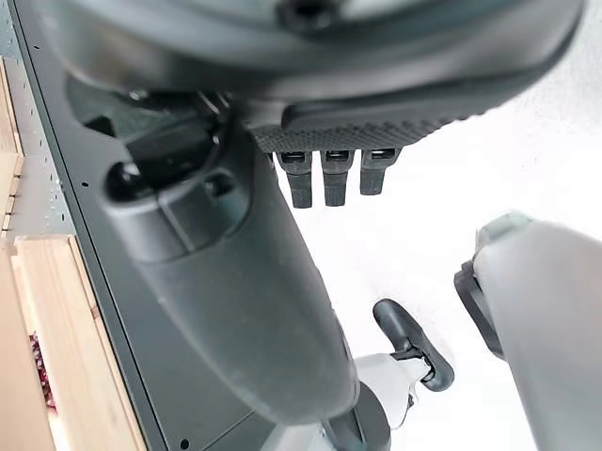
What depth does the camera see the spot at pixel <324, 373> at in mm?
77
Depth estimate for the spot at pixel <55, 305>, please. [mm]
379
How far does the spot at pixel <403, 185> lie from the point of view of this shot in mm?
565
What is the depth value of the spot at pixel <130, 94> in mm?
49
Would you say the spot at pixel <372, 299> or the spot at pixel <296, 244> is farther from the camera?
spot at pixel <372, 299>
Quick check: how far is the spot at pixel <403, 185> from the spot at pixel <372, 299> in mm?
254
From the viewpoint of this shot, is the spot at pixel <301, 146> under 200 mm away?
Yes.
